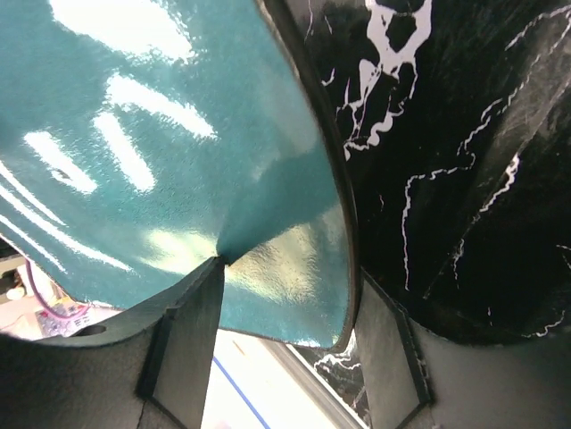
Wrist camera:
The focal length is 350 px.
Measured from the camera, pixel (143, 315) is 8.4 cm away.
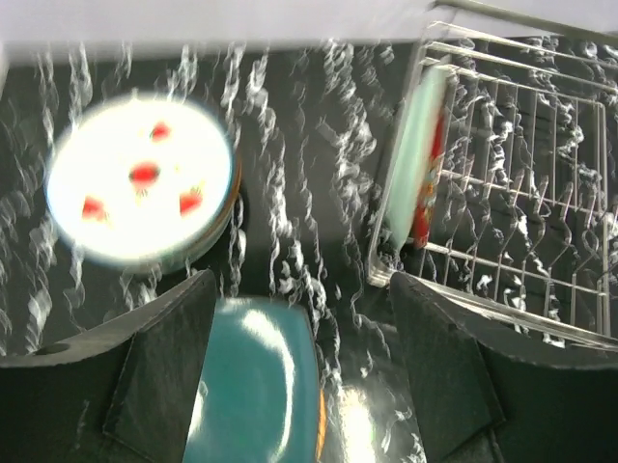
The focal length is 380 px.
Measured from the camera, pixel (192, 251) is 42.6 cm away.
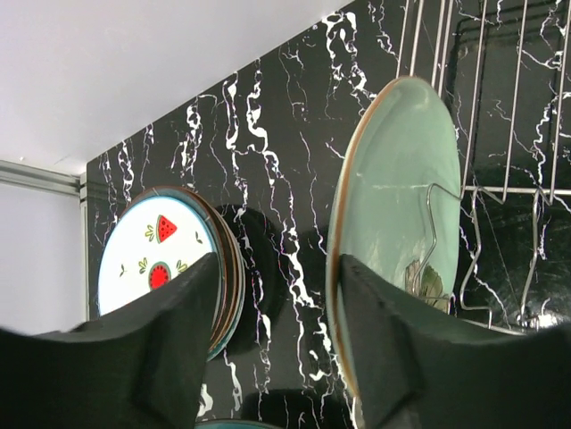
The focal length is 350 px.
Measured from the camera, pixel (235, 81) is 47.9 cm away.
